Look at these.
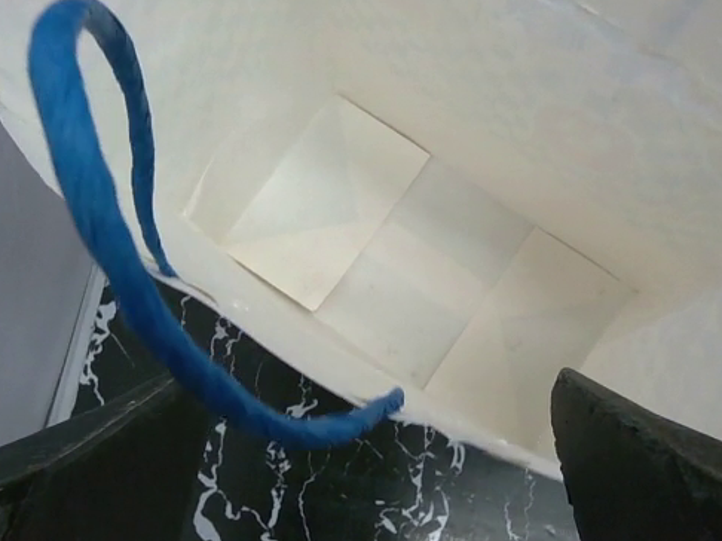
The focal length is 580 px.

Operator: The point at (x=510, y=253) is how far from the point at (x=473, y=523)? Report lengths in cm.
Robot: 19.5 centimetres
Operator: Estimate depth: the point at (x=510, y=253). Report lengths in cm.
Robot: 42.8 centimetres
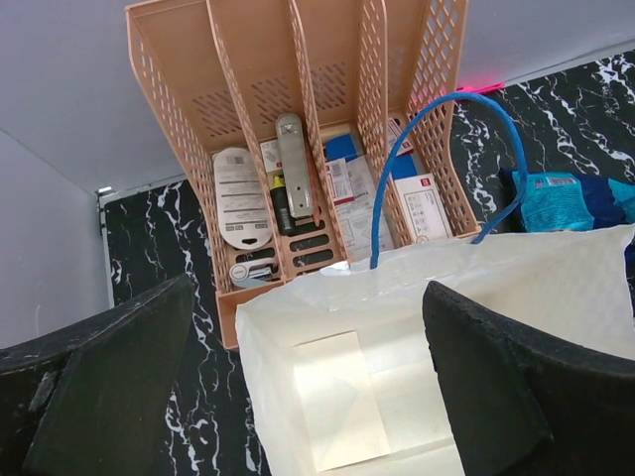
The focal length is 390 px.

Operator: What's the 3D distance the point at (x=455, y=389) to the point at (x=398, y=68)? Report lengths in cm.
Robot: 51.5 centimetres
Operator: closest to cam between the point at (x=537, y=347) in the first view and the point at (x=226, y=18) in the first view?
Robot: the point at (x=226, y=18) in the first view
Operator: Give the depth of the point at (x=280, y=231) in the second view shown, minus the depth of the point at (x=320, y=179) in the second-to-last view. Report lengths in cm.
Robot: 11.5 centimetres
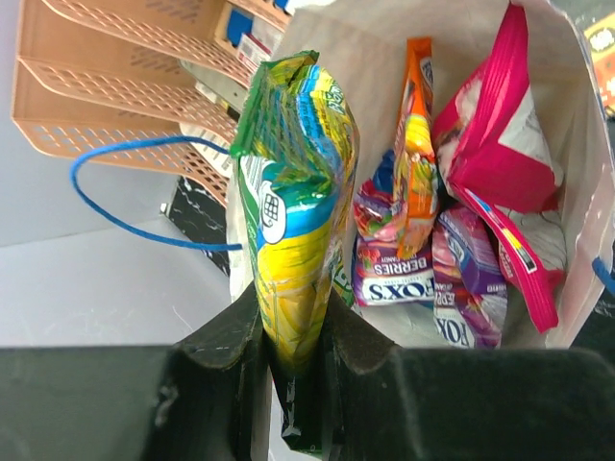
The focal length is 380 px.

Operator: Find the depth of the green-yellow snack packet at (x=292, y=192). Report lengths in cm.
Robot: 6.7 centimetres
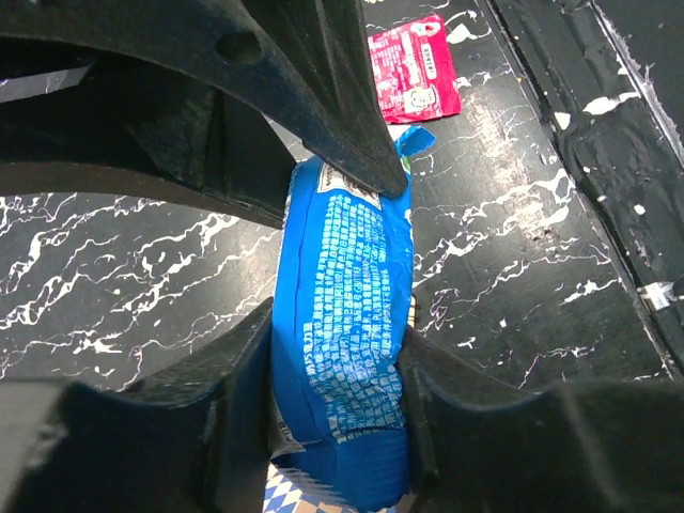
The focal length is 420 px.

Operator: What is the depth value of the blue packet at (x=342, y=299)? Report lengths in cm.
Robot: 10.5 centimetres
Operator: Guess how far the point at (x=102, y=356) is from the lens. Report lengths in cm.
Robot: 45.5 centimetres
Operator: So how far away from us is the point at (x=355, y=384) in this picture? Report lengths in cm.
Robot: 9.6 centimetres
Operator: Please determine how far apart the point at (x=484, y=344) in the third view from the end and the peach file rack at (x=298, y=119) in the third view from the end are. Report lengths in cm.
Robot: 51.8 centimetres
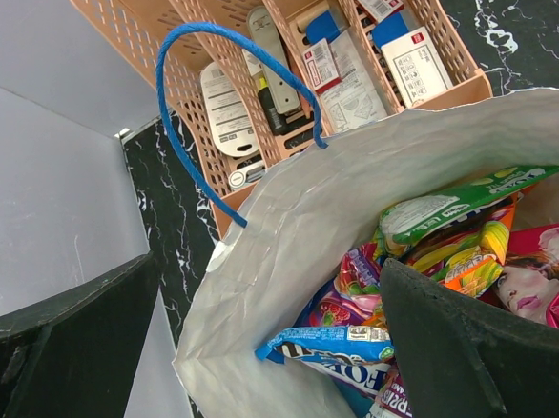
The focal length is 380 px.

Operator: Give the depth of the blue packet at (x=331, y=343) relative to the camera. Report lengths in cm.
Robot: 30.3 centimetres
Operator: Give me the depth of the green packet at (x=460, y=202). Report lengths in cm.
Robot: 29.0 centimetres
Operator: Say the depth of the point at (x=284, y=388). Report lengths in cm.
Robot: 32.7 centimetres
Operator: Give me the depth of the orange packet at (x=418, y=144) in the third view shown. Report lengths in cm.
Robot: 27.1 centimetres
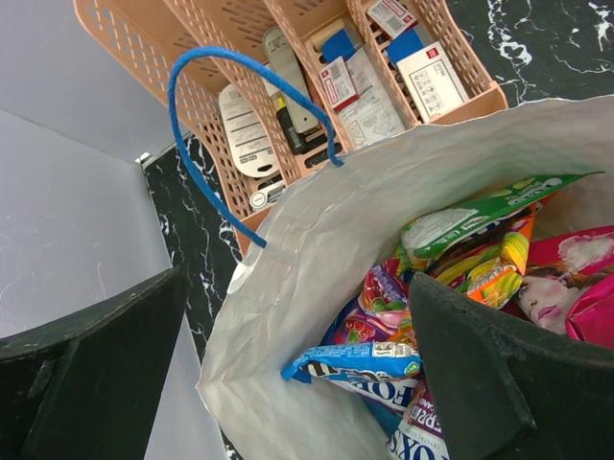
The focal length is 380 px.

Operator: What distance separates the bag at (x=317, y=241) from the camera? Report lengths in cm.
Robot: 29.8 centimetres
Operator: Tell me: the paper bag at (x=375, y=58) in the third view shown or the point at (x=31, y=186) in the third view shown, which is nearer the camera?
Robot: the paper bag at (x=375, y=58) in the third view shown
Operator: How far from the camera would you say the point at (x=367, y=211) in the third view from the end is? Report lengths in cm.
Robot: 12.3 centimetres
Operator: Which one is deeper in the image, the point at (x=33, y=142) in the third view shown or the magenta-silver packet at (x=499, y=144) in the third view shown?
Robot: the point at (x=33, y=142) in the third view shown
